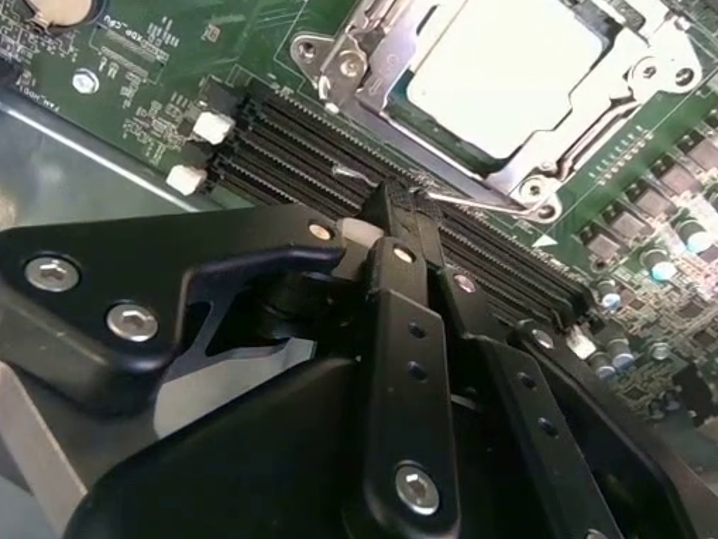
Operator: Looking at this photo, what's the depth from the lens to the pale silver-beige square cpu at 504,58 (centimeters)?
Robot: 15.0 centimetres
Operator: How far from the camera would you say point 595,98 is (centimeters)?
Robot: 15.7 centimetres
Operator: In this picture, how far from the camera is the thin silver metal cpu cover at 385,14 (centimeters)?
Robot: 14.7 centimetres
